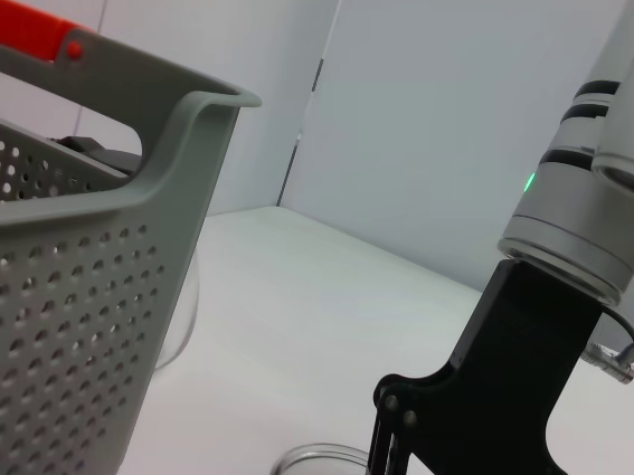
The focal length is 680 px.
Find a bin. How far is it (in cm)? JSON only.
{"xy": [101, 229], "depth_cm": 22.0}
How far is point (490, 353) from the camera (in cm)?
28.8
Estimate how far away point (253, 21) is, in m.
0.708
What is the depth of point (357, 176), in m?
0.872
